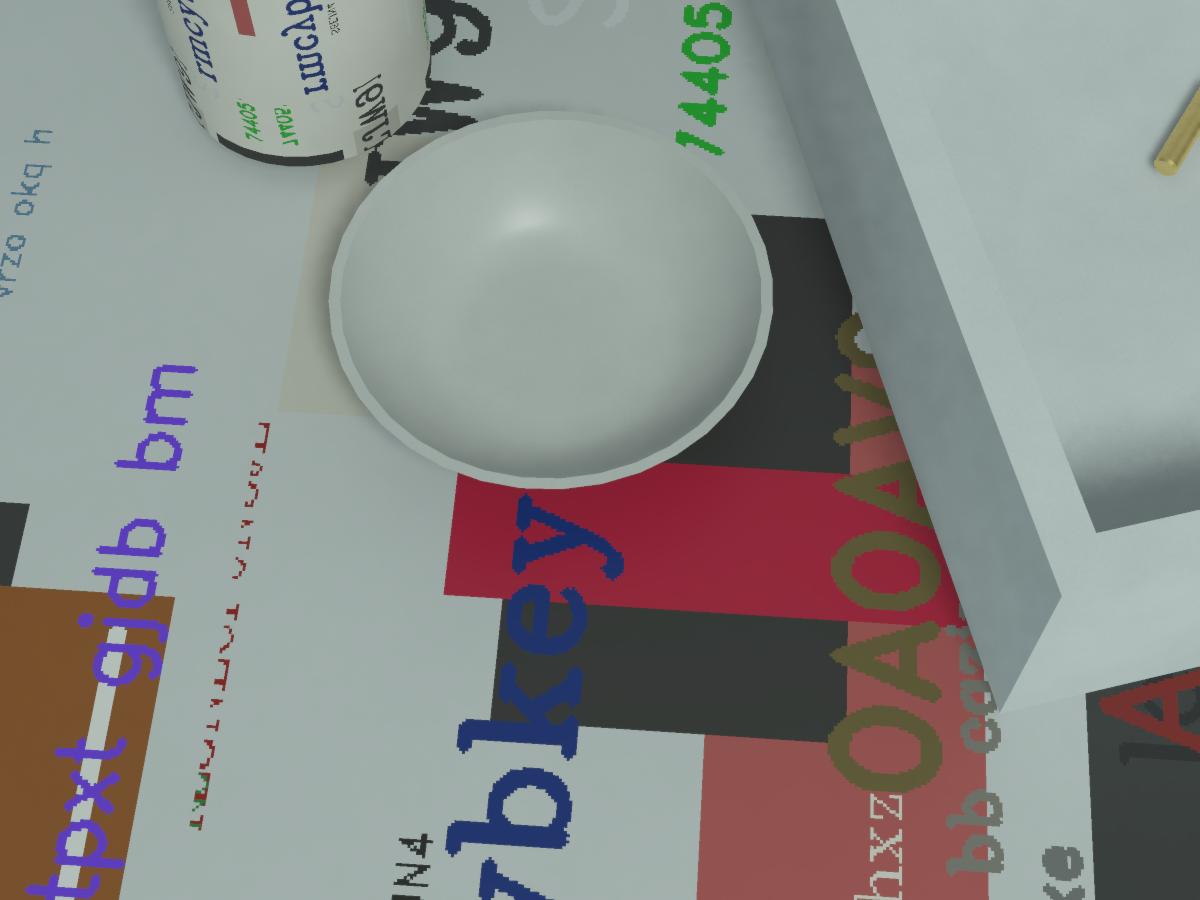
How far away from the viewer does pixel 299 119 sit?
1.756 feet

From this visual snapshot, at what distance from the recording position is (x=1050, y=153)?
559 mm

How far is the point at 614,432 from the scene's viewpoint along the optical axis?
51.5 cm

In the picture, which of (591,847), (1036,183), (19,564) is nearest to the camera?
(591,847)

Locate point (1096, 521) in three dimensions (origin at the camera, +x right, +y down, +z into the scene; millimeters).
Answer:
(130, 19, 506)

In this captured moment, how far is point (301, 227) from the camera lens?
55.2 cm

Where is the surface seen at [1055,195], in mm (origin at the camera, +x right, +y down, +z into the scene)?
(130, -73, 553)

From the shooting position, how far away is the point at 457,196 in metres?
0.536

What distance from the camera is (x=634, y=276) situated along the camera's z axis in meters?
0.539

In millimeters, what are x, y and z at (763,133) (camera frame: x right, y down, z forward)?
(48, -93, 567)

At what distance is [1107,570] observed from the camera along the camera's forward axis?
421 millimetres

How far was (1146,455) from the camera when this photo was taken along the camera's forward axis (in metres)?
0.514

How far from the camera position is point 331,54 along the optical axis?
0.515 m

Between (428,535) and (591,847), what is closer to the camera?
(591,847)

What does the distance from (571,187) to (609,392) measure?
0.203ft

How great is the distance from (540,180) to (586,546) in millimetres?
107

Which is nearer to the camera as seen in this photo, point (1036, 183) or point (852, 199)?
point (852, 199)

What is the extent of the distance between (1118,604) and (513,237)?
20.2cm

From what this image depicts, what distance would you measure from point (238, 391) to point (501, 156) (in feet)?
0.319

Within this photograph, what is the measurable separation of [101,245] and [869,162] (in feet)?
0.716

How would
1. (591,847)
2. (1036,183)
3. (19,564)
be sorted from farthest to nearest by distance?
(1036,183)
(19,564)
(591,847)

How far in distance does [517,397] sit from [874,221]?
4.16 inches

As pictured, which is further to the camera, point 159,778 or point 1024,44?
point 1024,44
